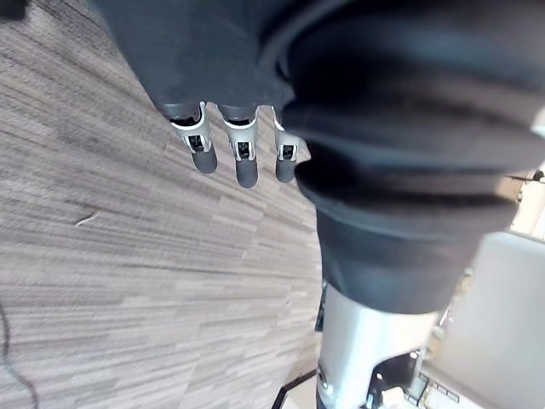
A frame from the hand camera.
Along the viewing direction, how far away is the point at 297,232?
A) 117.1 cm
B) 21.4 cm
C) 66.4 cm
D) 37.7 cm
A) 117.1 cm

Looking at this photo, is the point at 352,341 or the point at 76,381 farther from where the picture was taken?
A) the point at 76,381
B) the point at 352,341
A) the point at 76,381

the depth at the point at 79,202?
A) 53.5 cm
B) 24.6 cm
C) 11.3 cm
A) 53.5 cm

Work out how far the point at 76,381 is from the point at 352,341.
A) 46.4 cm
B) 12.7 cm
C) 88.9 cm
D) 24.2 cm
C) 88.9 cm

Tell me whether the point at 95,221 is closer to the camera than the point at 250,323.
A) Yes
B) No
A) Yes

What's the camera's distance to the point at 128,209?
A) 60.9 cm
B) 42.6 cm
A) 60.9 cm

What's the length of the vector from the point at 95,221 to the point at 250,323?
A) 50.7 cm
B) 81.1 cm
B) 81.1 cm

